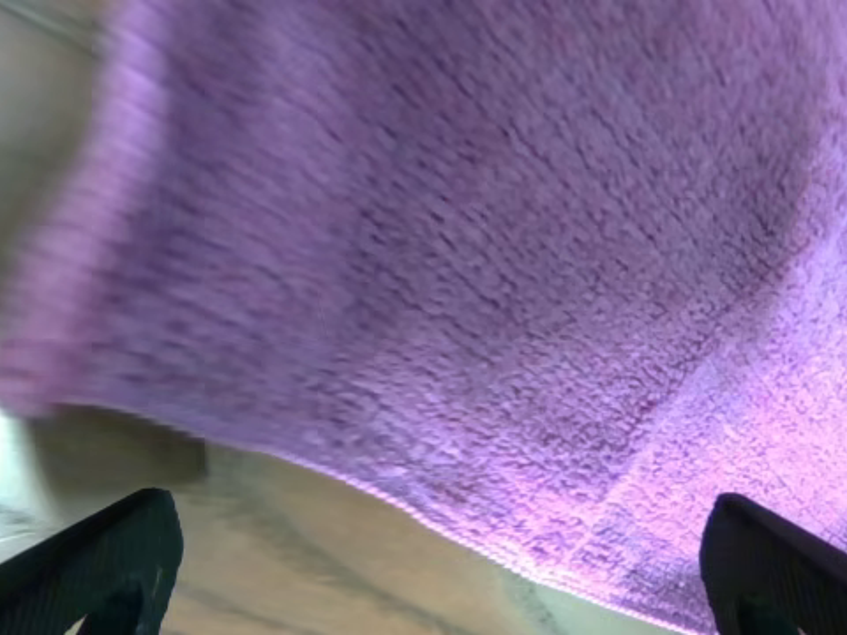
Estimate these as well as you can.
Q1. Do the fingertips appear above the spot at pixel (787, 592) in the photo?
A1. yes

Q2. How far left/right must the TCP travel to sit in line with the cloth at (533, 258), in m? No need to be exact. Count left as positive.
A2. -0.02

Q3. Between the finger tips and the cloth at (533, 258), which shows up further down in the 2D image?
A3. the finger tips

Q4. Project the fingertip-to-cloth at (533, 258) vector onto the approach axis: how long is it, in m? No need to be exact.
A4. 0.04

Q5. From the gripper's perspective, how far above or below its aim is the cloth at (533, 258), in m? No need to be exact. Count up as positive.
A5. 0.03

